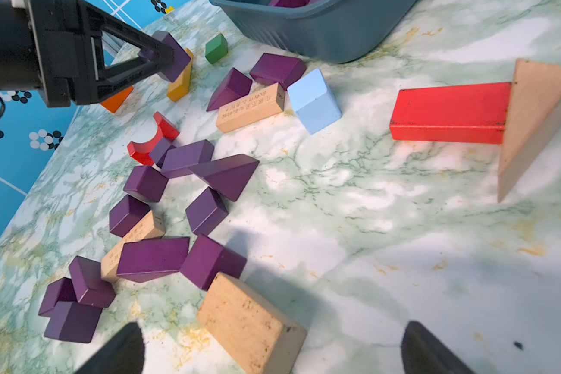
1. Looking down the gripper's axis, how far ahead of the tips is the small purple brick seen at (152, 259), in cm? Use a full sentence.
Projected onto the approach axis, the distance from the fingertips to the small purple brick seen at (152, 259) comes to 12.9 cm.
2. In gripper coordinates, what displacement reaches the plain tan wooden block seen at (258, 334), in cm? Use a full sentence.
The fingertips will meet the plain tan wooden block seen at (258, 334) after a gripper-frame move of 0.4 cm left, 5.0 cm down and 3.8 cm forward.
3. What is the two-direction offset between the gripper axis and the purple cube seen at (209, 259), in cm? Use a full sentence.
To line the gripper up with the purple cube seen at (209, 259) in its own frame, it should move 3.8 cm left and 4.8 cm down.
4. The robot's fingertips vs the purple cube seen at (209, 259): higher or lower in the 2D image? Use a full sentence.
In the 2D image, the robot's fingertips appear lower than the purple cube seen at (209, 259).
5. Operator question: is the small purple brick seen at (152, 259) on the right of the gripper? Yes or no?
No
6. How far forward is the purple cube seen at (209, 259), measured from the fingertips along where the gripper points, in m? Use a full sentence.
Depth-wise, along the approach, the purple cube seen at (209, 259) lies in front of the fingers by 0.088 m.
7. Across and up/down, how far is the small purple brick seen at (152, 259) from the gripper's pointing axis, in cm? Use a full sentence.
The alignment correction needed for the small purple brick seen at (152, 259) in the end effector's frame is 9.9 cm left and 8.6 cm down.
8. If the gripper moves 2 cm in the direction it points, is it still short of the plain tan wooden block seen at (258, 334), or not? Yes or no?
Yes
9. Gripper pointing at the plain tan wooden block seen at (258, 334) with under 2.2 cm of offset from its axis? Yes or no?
No
